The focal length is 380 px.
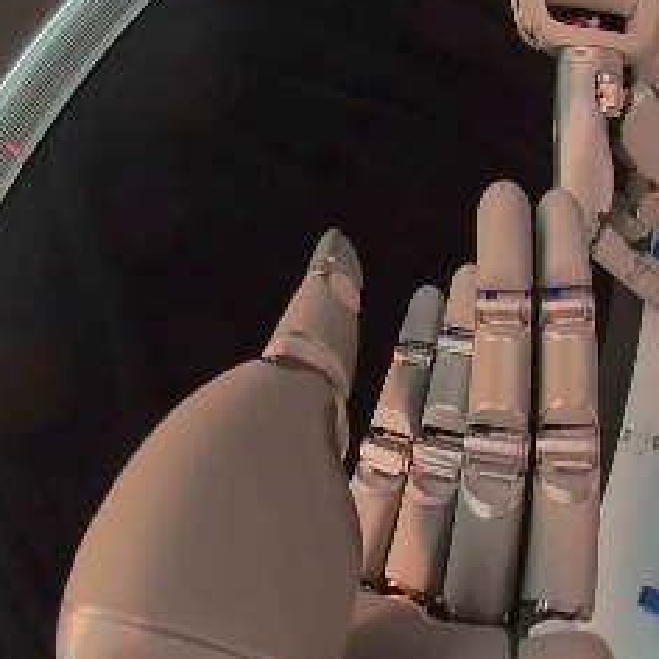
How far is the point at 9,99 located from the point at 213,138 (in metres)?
0.857

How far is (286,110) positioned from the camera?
81.6cm

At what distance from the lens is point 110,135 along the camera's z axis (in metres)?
0.929

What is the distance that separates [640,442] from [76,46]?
5.427ft

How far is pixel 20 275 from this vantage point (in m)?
0.840

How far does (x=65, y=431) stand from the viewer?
0.671m

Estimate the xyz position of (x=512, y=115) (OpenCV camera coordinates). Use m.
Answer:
(0.393, -0.371, 0.721)

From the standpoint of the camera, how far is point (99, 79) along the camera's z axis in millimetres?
1050

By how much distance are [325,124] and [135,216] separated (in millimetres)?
467

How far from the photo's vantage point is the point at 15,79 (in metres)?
0.919

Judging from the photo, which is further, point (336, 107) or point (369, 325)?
point (336, 107)

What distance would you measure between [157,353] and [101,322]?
0.582 feet

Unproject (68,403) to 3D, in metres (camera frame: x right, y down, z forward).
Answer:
(-0.562, 0.120, 0.689)

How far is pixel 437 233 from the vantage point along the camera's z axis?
2.169ft

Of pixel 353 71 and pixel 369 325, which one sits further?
pixel 353 71

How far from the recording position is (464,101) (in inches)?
29.41

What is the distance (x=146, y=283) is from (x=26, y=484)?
0.465m

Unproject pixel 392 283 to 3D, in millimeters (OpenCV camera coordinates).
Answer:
(108, -64, 645)

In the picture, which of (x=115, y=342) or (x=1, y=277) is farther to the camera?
(x=1, y=277)

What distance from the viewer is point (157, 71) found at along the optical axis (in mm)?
979

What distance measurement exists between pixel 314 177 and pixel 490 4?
67.4cm
